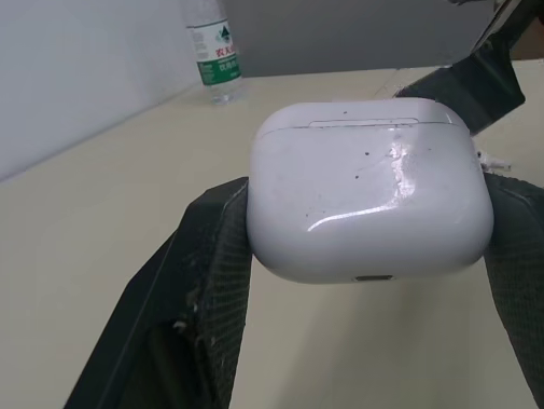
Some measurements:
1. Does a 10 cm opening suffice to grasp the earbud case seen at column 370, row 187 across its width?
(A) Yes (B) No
A
